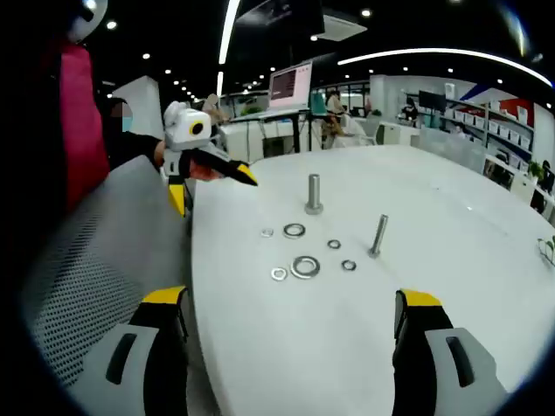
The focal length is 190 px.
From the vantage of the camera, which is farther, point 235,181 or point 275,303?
point 235,181

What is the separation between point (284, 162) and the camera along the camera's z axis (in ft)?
2.03

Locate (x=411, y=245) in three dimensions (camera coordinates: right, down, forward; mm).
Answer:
(200, 55, 222)

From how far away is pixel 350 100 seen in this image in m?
4.47

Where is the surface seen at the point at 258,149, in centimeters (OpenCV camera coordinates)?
(-21.9, -65.4, 201.8)

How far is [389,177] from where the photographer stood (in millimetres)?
451

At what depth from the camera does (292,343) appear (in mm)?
135

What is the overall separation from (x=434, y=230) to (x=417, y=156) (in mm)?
653

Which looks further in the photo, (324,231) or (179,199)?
(324,231)

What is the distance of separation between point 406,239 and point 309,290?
175 millimetres

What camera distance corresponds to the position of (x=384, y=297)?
6.36 inches

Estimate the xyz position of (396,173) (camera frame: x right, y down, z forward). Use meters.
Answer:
(0.365, -0.109, 0.483)

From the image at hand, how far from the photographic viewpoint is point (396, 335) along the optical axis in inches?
2.56

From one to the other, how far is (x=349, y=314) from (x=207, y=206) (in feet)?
1.10

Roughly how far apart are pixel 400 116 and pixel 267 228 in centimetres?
484.6

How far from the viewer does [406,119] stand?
322.0 cm

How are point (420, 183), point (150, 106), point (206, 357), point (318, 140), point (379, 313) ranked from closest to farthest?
point (206, 357) < point (379, 313) < point (420, 183) < point (318, 140) < point (150, 106)

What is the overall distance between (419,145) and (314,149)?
7.514ft

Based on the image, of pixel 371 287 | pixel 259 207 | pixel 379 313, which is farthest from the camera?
pixel 259 207

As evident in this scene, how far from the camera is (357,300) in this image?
0.546ft

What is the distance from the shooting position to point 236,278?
0.691 feet

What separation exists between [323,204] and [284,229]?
4.27 inches
